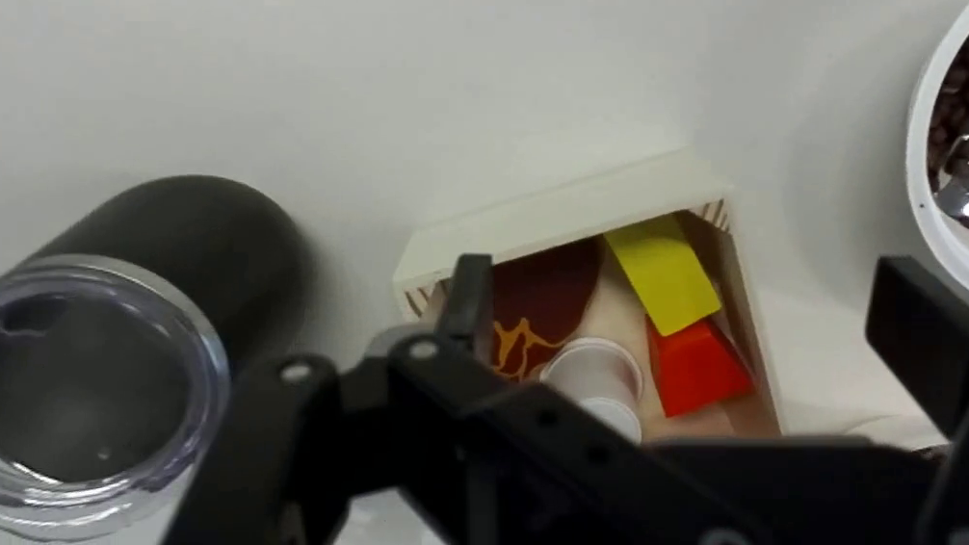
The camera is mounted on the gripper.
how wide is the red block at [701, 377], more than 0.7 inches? Yes.
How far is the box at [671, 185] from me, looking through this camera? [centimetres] ~28.6 centimetres.
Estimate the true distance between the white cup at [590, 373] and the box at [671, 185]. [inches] ~3.6 inches.
